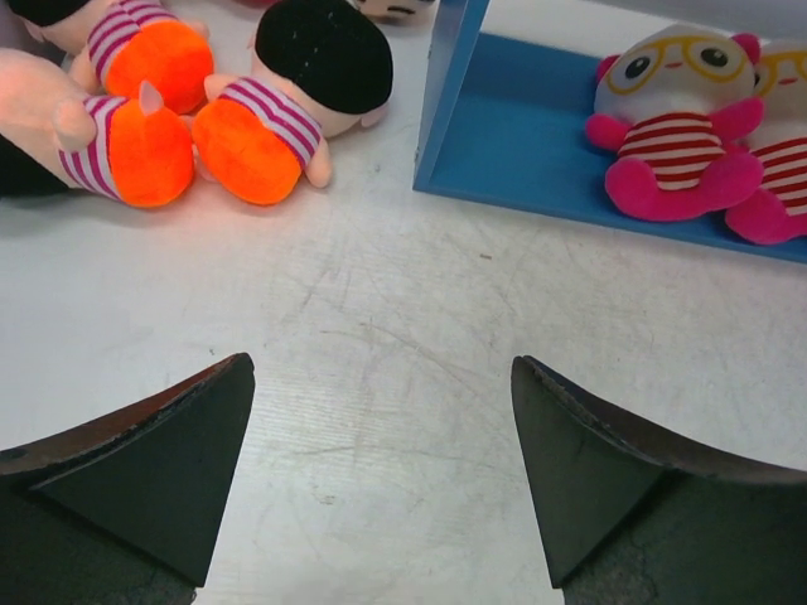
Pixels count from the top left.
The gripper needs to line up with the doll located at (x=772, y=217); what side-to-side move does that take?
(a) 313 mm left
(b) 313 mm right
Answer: (b) 313 mm right
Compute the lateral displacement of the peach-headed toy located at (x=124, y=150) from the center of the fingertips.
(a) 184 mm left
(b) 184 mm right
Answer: (a) 184 mm left
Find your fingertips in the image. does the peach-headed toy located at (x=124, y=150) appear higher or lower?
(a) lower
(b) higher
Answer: (b) higher
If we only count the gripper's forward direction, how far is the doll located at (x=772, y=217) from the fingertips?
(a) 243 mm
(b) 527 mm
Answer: (a) 243 mm
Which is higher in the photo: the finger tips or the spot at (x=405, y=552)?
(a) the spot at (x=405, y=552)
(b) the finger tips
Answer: (b) the finger tips
